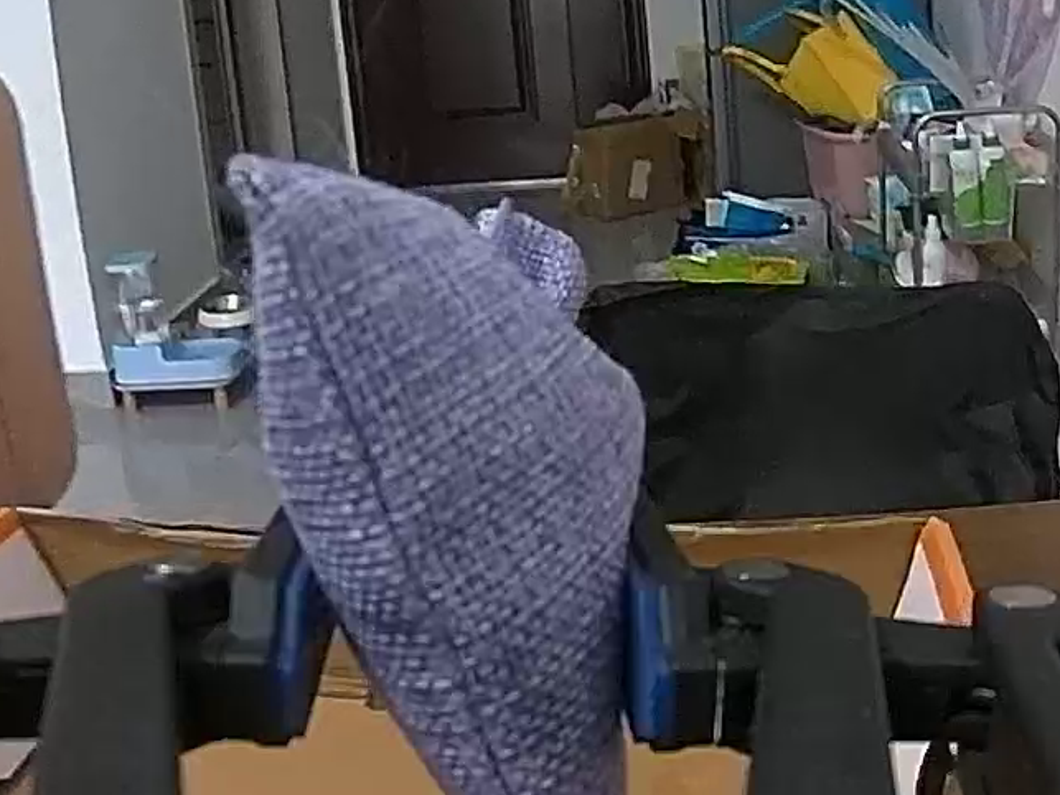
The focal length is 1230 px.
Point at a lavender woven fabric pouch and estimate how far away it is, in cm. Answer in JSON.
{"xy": [450, 444], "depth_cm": 10.2}
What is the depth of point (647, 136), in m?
4.210
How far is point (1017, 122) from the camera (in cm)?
178.0
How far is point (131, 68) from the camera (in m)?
3.083
